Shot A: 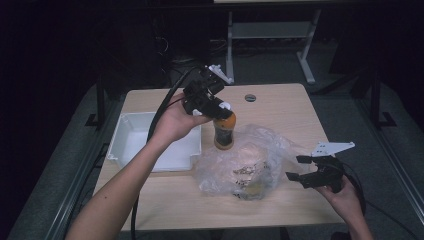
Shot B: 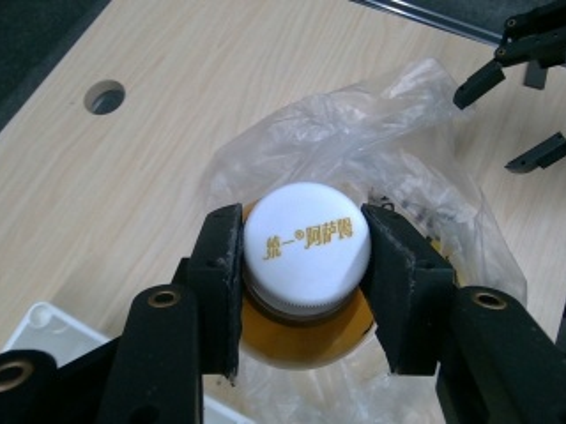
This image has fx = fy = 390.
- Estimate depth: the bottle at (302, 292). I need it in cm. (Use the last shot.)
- 8.9 cm
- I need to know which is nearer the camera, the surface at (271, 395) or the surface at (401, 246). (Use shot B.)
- The surface at (401, 246)
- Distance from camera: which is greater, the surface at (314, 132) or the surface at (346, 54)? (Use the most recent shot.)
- The surface at (346, 54)
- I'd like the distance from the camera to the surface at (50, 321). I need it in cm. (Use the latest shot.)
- 27.4 cm
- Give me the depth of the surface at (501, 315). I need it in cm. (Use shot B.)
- 6.6 cm
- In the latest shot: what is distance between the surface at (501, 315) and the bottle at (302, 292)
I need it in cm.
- 4.0 cm
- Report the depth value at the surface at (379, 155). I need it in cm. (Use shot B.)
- 35.6 cm
